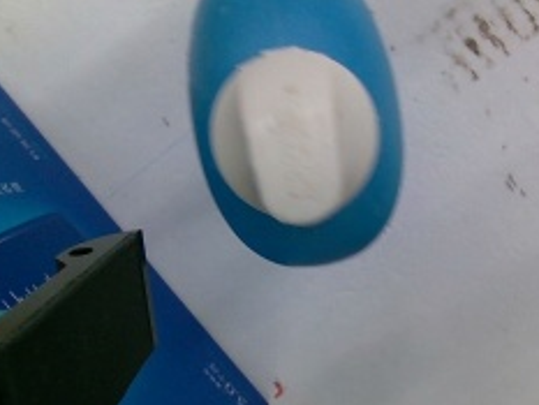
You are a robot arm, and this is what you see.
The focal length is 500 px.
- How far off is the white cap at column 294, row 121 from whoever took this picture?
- 8.9 centimetres
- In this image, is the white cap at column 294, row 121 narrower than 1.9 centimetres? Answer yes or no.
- No
